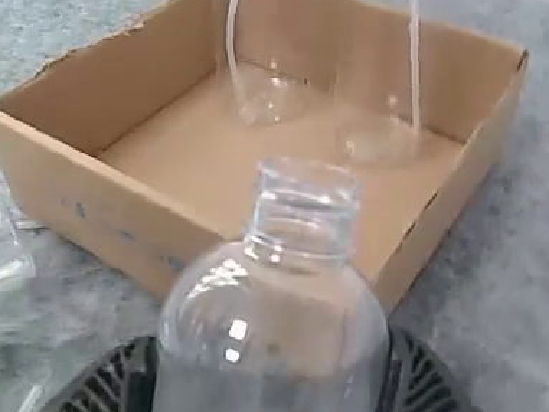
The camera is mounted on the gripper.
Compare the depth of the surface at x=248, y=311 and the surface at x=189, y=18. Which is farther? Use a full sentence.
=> Comparing how far the surface at x=248, y=311 and the surface at x=189, y=18 are from the camera, the farther is the surface at x=189, y=18.
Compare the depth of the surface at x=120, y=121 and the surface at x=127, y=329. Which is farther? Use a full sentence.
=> Comparing how far the surface at x=120, y=121 and the surface at x=127, y=329 are from the camera, the farther is the surface at x=120, y=121.
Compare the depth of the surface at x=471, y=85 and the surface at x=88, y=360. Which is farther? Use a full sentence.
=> Comparing how far the surface at x=471, y=85 and the surface at x=88, y=360 are from the camera, the farther is the surface at x=471, y=85.
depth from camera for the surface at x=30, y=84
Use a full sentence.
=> Relative to the camera, the surface at x=30, y=84 sits at a depth of 25.6 centimetres.
